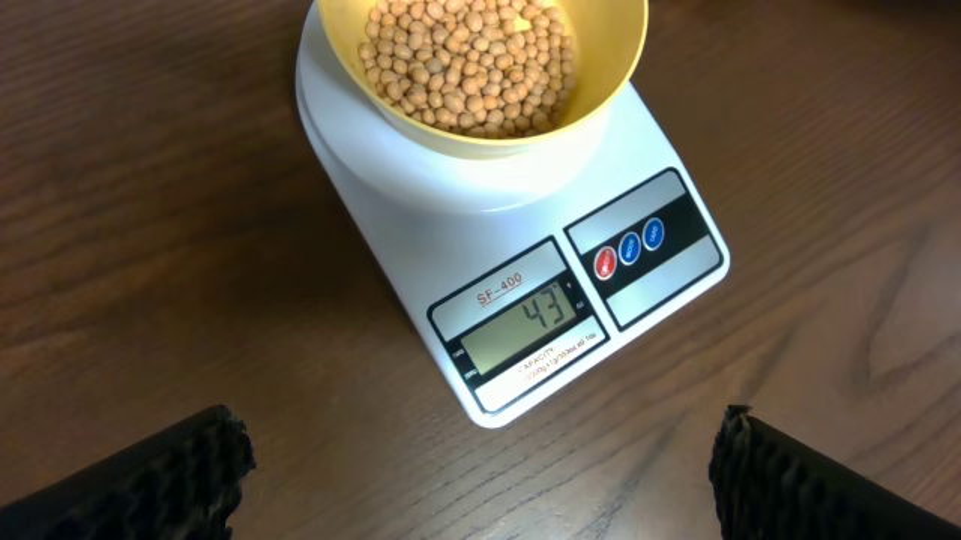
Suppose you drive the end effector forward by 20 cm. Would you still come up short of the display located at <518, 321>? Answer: No.
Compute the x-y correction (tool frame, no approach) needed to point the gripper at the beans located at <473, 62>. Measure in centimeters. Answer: 0.4 to the left, 6.1 up
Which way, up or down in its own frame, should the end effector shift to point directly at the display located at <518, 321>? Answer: down
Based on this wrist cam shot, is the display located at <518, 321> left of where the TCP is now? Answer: No.
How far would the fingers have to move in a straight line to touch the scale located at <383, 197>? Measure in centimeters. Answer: 14.4
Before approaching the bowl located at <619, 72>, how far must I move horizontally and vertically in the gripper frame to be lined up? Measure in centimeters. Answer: 5.0 to the right, 5.9 up
